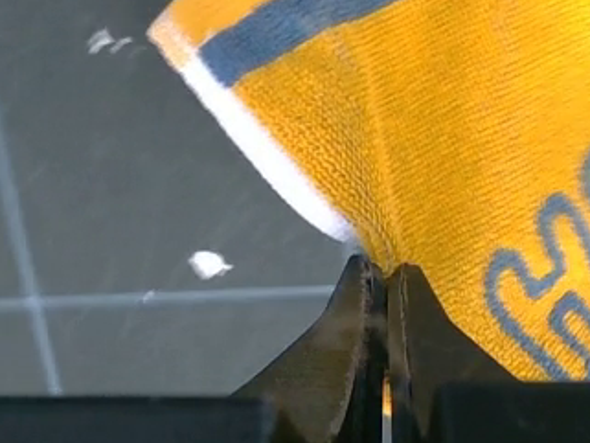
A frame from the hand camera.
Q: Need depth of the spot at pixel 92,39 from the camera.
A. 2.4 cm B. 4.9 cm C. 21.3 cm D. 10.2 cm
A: C. 21.3 cm
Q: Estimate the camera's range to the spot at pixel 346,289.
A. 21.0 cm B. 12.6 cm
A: B. 12.6 cm
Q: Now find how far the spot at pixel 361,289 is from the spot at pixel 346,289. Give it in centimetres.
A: 0.3 cm
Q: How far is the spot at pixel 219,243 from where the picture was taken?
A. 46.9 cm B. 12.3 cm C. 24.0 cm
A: C. 24.0 cm
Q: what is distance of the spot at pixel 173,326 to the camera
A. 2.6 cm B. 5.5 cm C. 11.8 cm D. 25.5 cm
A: D. 25.5 cm
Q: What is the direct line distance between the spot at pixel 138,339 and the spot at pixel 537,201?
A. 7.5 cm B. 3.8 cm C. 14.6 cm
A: C. 14.6 cm
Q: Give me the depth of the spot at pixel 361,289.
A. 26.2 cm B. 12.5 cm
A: B. 12.5 cm
